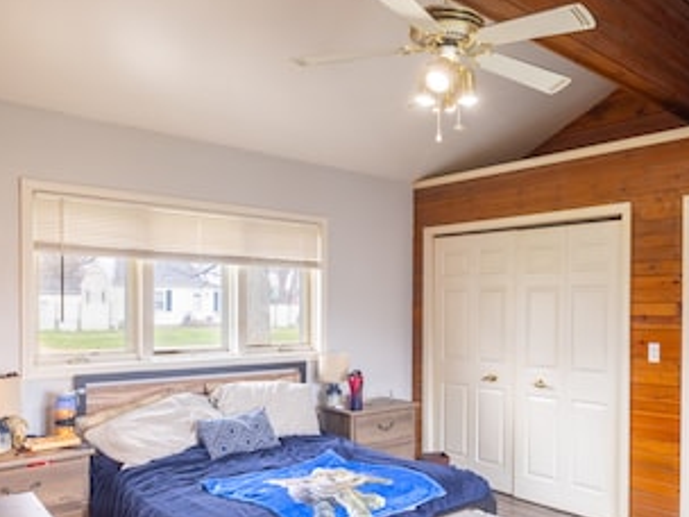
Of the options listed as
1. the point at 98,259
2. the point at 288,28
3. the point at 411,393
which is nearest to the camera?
the point at 288,28

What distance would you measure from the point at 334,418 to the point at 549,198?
2.18 metres

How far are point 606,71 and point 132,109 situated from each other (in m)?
2.62

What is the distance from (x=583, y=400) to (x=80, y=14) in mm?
3396

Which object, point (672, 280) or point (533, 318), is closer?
point (672, 280)

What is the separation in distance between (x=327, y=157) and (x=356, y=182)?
384 millimetres

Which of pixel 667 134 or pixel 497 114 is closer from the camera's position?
pixel 667 134

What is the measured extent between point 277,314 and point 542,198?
81.0 inches

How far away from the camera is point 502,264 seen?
4.55 m

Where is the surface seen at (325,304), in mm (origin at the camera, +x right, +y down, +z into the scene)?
(-107, 359, 4834)

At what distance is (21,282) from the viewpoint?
12.5ft

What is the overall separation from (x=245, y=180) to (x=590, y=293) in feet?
7.94

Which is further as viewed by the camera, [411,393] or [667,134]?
[411,393]

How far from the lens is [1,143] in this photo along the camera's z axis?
385 cm

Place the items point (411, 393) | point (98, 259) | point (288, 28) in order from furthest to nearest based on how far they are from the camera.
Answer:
point (411, 393) > point (98, 259) > point (288, 28)

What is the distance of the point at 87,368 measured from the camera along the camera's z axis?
3959 millimetres

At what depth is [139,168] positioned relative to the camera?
4204 millimetres

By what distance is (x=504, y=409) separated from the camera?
447 cm

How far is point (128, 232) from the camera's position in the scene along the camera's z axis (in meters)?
4.16

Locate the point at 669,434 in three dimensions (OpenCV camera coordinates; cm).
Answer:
(190, 102, 333)

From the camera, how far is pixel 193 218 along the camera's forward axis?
14.3 feet

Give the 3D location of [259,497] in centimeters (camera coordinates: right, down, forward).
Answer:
(-35, 105, 282)

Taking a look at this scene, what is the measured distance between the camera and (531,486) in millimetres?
4212
